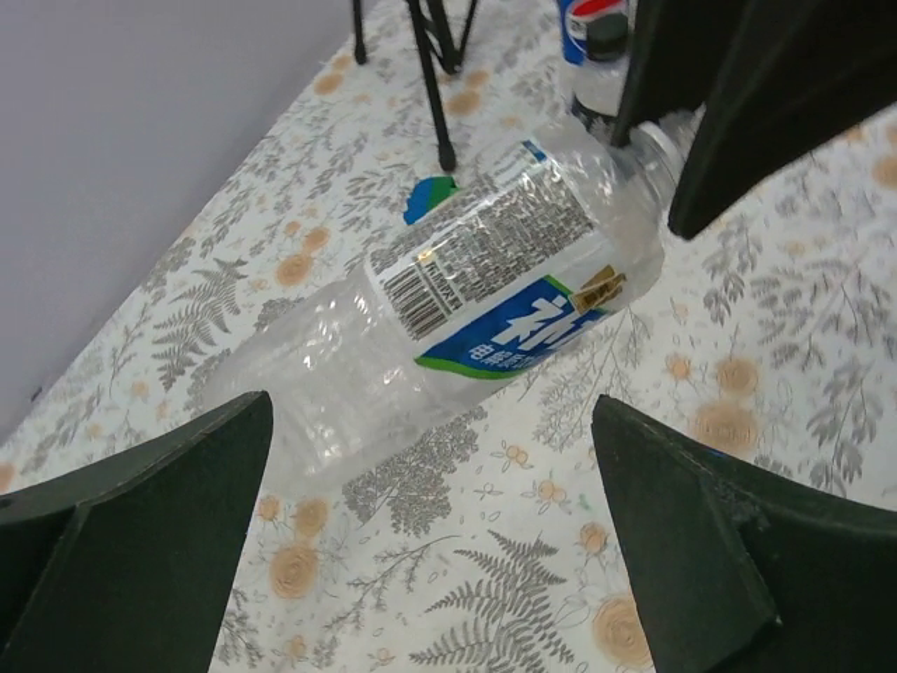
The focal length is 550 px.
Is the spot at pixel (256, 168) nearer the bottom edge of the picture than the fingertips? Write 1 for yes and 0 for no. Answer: 0.
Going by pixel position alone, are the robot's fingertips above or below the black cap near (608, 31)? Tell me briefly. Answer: In the photo, the robot's fingertips are below the black cap near (608, 31).
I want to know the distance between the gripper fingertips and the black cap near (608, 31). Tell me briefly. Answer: Close to 330 mm.
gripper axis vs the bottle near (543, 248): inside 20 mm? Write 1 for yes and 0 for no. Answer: 0
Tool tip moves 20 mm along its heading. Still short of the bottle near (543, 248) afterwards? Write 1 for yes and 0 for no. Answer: 1
